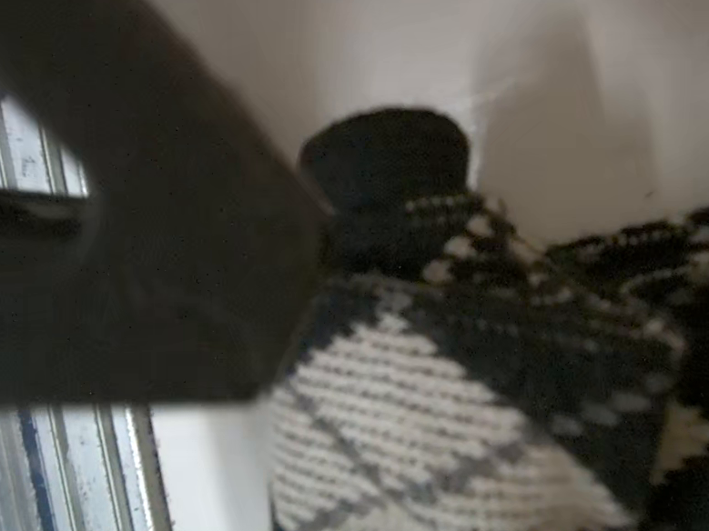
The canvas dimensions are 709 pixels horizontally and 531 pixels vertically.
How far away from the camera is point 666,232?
0.074 m

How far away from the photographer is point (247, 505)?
143 millimetres

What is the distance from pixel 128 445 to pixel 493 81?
0.440 ft

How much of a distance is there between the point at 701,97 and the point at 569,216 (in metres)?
0.021

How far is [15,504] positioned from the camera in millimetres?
222

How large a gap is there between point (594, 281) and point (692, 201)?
0.015 meters

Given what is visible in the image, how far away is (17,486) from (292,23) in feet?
0.602

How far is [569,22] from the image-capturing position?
0.267ft

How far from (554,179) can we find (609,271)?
1.5 centimetres

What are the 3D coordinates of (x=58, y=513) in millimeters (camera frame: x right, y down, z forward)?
(-93, 75, 203)

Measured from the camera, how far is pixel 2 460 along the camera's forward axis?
0.736 feet

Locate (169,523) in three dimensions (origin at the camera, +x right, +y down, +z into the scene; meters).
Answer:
(-0.049, 0.066, 0.169)

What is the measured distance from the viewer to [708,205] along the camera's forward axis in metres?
0.072

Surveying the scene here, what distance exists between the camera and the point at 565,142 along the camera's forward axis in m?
0.083

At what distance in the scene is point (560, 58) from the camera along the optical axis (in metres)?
0.083

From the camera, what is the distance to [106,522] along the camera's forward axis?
184 mm

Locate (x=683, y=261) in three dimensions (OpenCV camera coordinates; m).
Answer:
(0.041, 0.000, 0.072)
